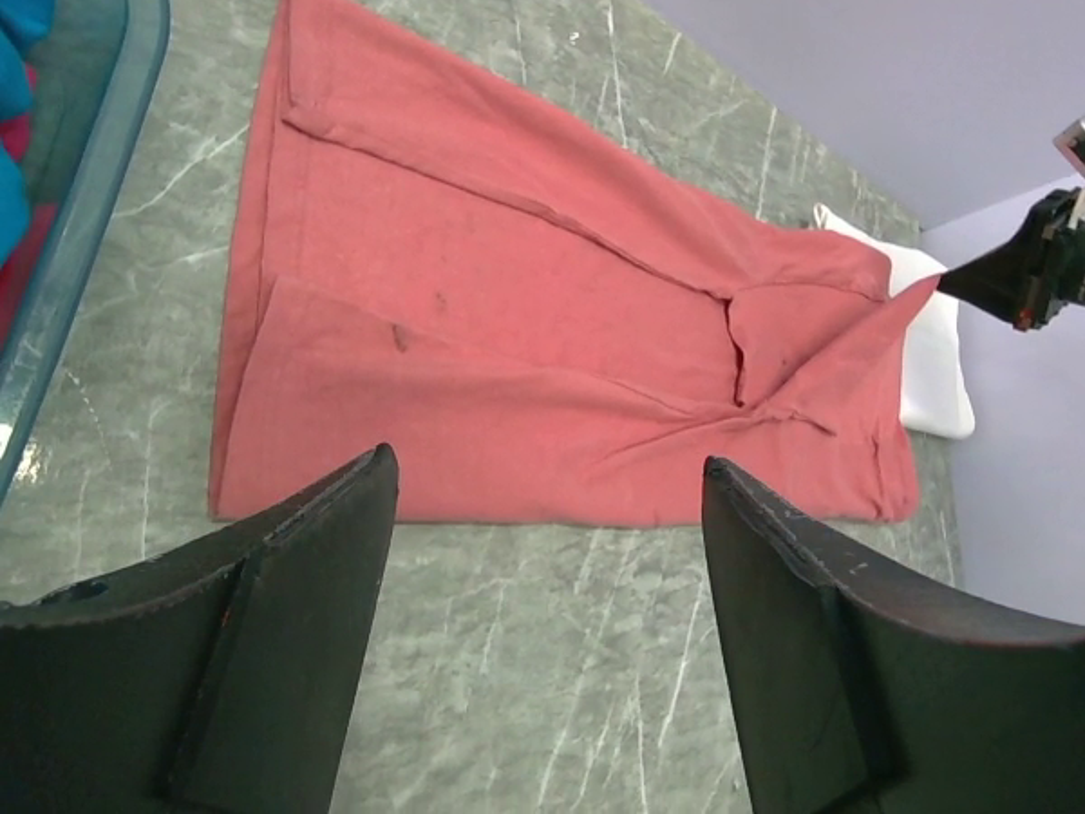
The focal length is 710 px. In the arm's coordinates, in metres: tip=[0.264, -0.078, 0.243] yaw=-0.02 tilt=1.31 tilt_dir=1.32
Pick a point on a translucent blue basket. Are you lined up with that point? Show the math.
Translucent blue basket: at (111, 85)
Where the gripper would land if lowered vertically: (227, 550)
Error right in the picture ≈ -0.089 m
Error up in the picture ≈ 0.148 m
Picture right, in the arm's axes = (cos(yaw), sin(yaw)) = (cos(-0.02), sin(-0.02)) = (1.000, -0.020)
Picture up, in the arm's axes = (-sin(yaw), cos(yaw)) = (0.020, 1.000)
Move = error right × picture right + error up × picture up = -0.089 × (1.000, -0.020) + 0.148 × (0.020, 1.000) = (-0.086, 0.150) m
Target = tip + move = (0.264, -0.078) + (-0.086, 0.150) = (0.178, 0.072) m
Distance to move = √((-0.086)² + 0.150²) = 0.173 m
Lined up (within 0.02 m)? 0.173 ≥ 0.02, so no
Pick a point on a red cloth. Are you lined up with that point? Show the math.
Red cloth: at (472, 288)
Where the gripper would land if lowered vertically: (227, 550)
Error right in the picture ≈ 0.112 m
Error up in the picture ≈ 0.166 m
Picture right, in the arm's axes = (cos(yaw), sin(yaw)) = (cos(-0.02), sin(-0.02)) = (1.000, -0.020)
Picture up, in the arm's axes = (-sin(yaw), cos(yaw)) = (0.020, 1.000)
Move = error right × picture right + error up × picture up = 0.112 × (1.000, -0.020) + 0.166 × (0.020, 1.000) = (0.115, 0.164) m
Target = tip + move = (0.264, -0.078) + (0.115, 0.164) = (0.379, 0.086) m
Distance to move = √(0.115² + 0.164²) = 0.200 m
Lined up (within 0.02 m)? 0.200 ≥ 0.02, so no
